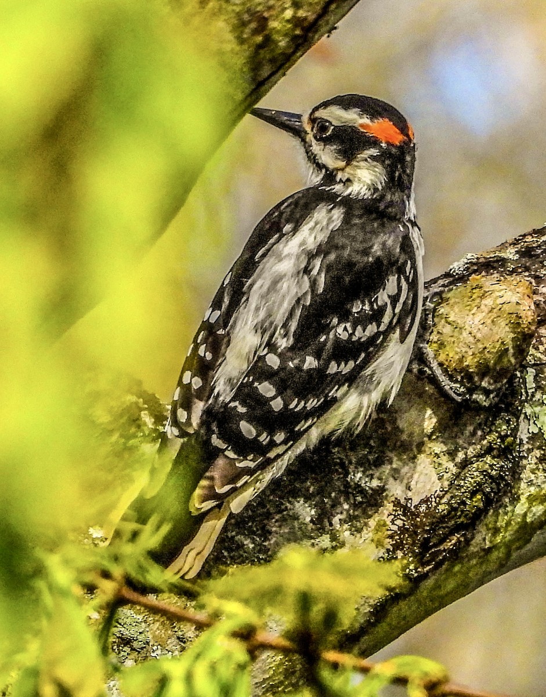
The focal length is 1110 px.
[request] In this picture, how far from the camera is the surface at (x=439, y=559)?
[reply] Around 41 centimeters.
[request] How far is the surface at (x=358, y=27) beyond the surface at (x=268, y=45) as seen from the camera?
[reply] Around 19 centimeters.
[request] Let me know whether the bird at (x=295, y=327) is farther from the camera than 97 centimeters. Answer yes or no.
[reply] No.
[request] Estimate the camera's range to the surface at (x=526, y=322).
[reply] Around 43 centimeters.
